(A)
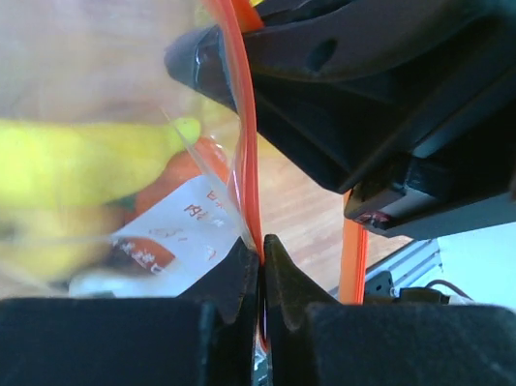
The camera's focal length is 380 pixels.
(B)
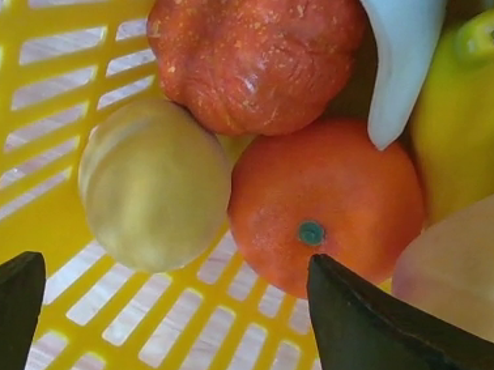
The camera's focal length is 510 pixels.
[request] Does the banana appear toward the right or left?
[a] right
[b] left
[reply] [a] right
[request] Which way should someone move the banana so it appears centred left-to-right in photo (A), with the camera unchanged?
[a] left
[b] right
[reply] [b] right
